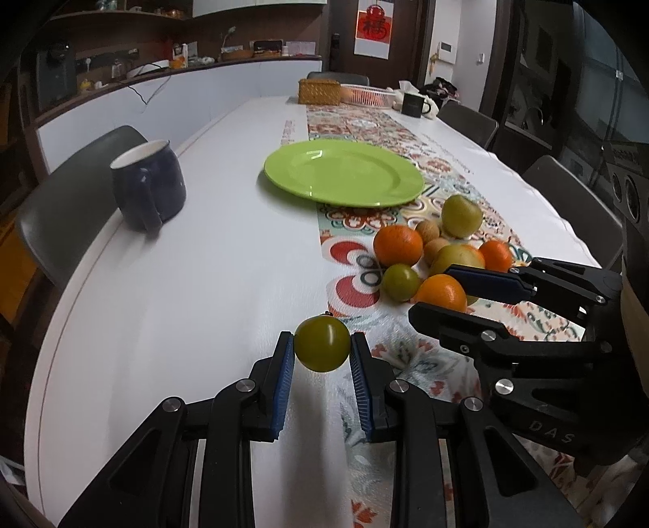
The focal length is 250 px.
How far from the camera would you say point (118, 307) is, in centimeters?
16.7 centimeters

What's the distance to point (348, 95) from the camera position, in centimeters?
81.3 centimeters

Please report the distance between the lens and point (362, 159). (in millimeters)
367 millimeters

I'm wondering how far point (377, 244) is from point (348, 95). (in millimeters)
937 millimeters

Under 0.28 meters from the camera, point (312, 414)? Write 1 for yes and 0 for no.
1

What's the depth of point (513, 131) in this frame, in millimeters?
1405 millimeters

